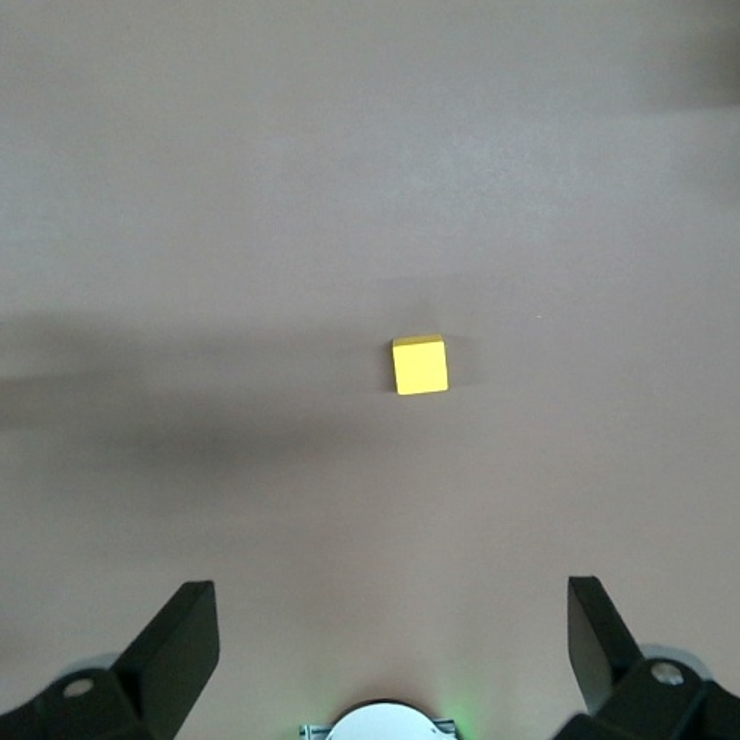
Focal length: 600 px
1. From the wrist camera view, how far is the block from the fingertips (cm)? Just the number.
42
